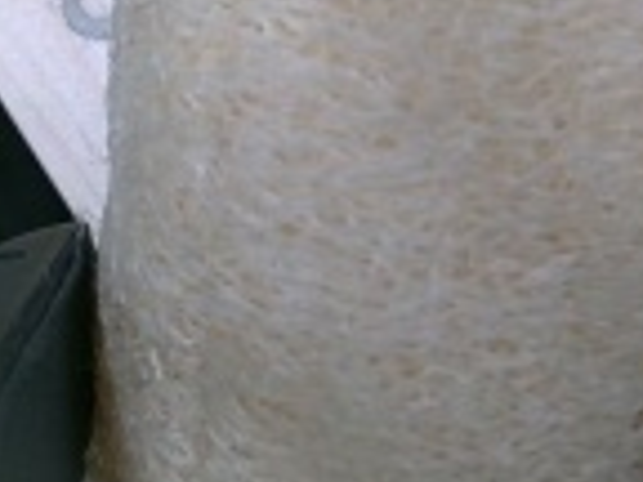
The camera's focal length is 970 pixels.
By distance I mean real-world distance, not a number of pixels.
The Euclidean distance from the spot at 587,203 to the spot at 390,234 measures 14 millimetres.
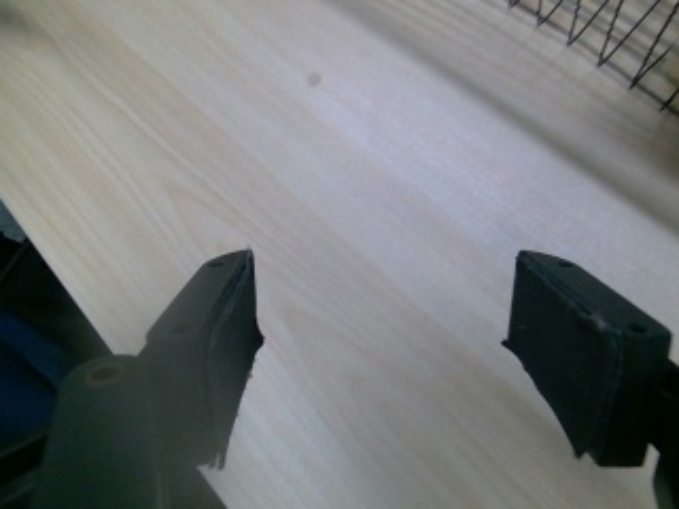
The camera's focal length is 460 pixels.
The Euclidean distance from the spot at 334,223 to the spot at 508,480 measures 109 millimetres.
